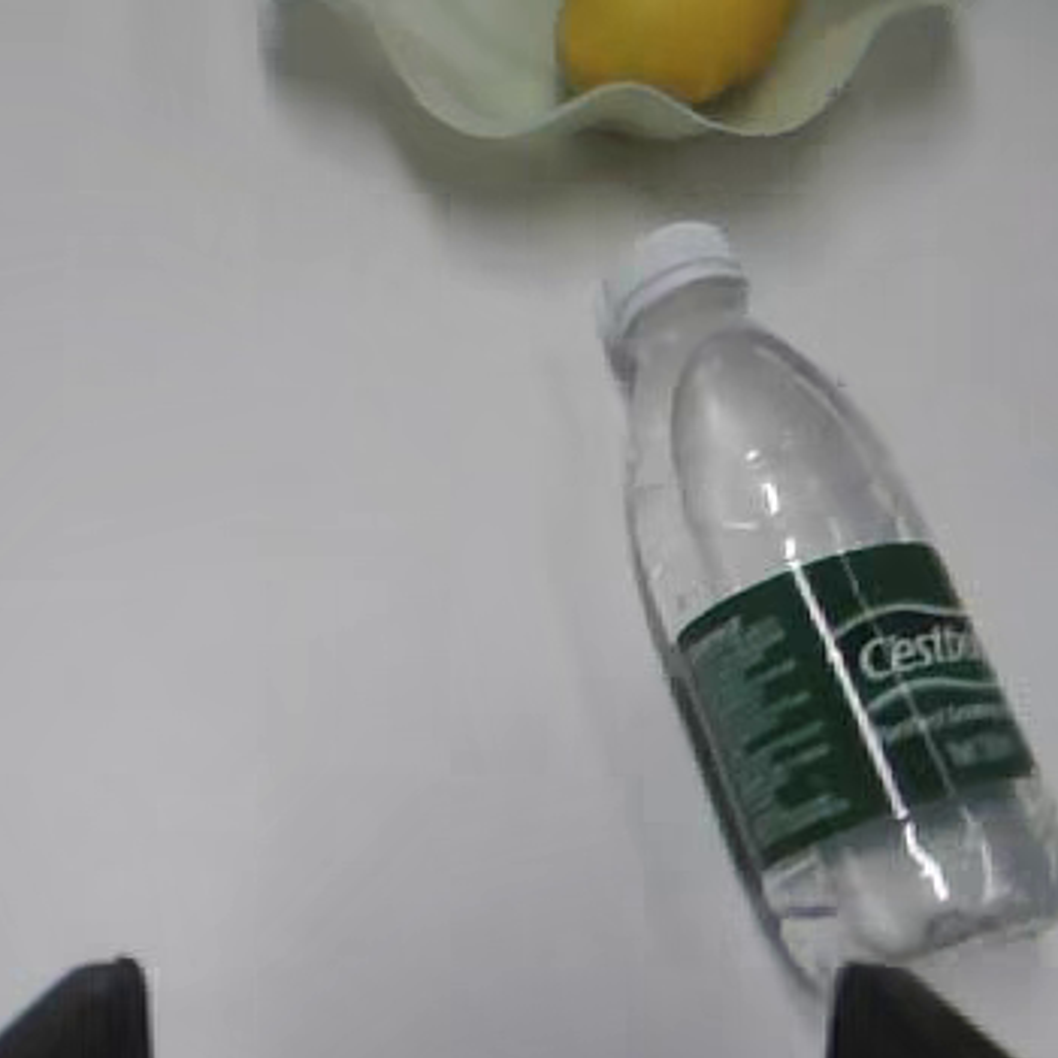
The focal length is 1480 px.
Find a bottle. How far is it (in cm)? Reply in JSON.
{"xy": [844, 663], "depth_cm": 29.8}
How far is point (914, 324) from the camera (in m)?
0.387
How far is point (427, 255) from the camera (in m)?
0.387
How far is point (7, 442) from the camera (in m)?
0.362
